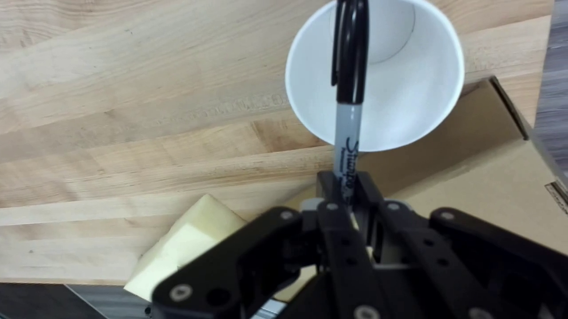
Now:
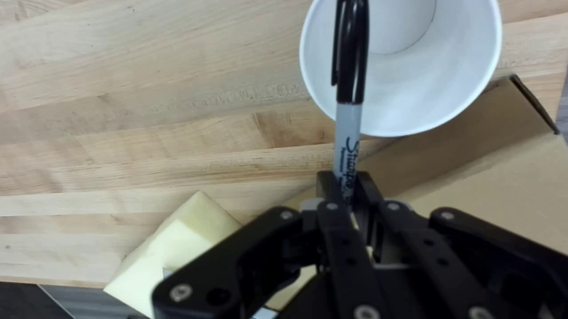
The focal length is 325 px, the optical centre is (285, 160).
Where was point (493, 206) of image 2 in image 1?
[475, 203]
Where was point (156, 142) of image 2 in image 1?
[162, 151]
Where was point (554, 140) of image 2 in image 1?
[524, 145]
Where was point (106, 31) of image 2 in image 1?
[107, 53]
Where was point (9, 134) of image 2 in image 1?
[24, 150]
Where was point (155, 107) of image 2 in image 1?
[159, 120]
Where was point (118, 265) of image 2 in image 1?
[135, 264]
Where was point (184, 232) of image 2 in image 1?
[194, 233]
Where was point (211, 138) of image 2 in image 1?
[213, 146]
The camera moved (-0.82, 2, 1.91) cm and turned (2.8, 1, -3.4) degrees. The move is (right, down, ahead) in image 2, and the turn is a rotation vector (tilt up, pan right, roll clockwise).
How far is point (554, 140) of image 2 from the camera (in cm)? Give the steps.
In image 1: (524, 145)
Lens distortion: small
Corrected for the turn = (524, 145) rotated by (-2.8, -1, 3.4) degrees = (515, 175)
Disparity in x = 515 - 554 = -39 px
Pixels from centre = 515 - 285 = 230 px
Depth = (focal length × move right - pixels from centre × move ahead) / disparity = (325 × (-0.82) - 230 × 1.91) / (-39) = (-266.5 - 439.3) / (-39) = -705.8 / (-39) = 18.1 cm
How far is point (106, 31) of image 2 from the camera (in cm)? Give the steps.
In image 1: (107, 53)
Lens distortion: small
Corrected for the turn = (107, 53) rotated by (-2.8, -1, 3.4) degrees = (109, 59)
Disparity in y = 59 - 31 = 28 px
Pixels from centre = 59 - 160 = -101 px
Depth = (focal length × move down - pixels from centre × move ahead) / disparity = (325 × 2 - (-101) × 1.91) / 28 = (650 - (-192.91)) / 28 = 842.91 / 28 = 30.1 cm
